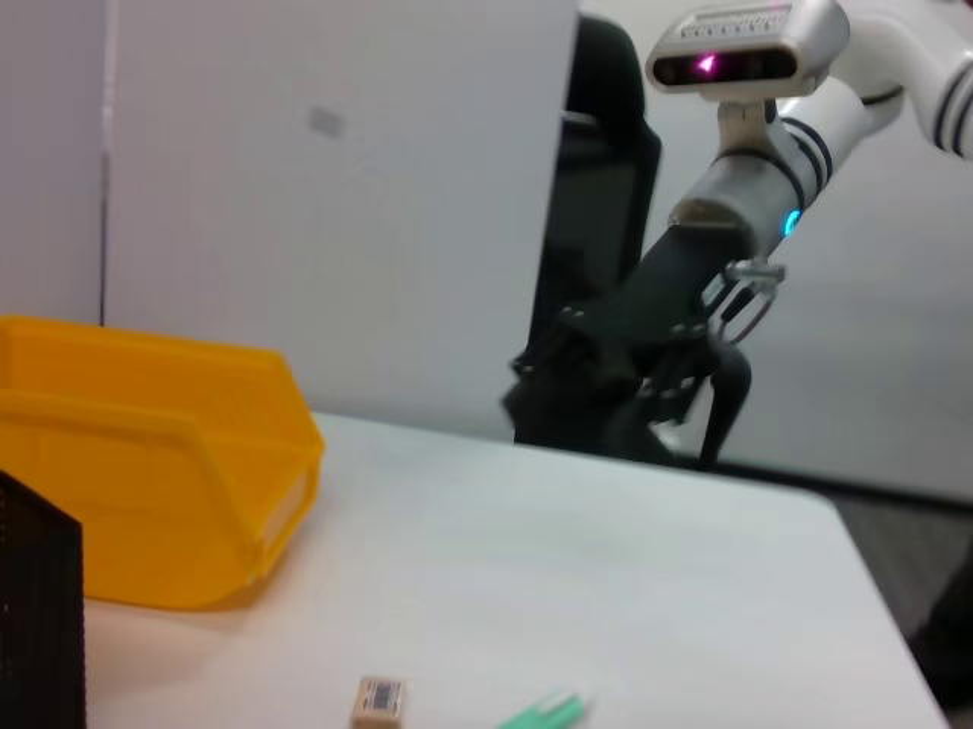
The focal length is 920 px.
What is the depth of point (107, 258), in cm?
86.2
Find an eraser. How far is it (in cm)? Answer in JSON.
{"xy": [380, 699], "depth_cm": 43.8}
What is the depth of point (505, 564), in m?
0.61
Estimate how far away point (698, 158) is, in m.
2.31
